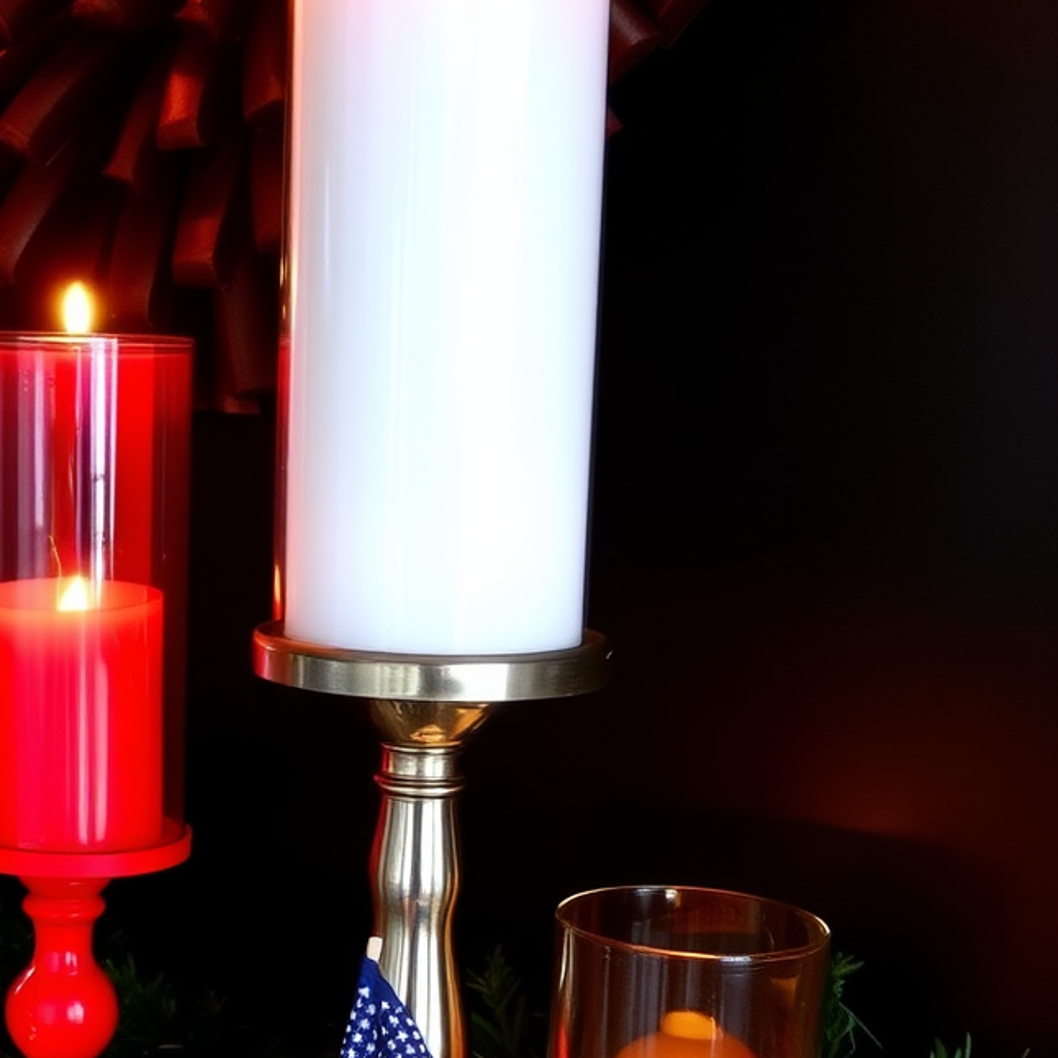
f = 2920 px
How far back from the lens is the brass candlestick holder located at (406, 857) (m)? No need to be exact.
about 0.79 m
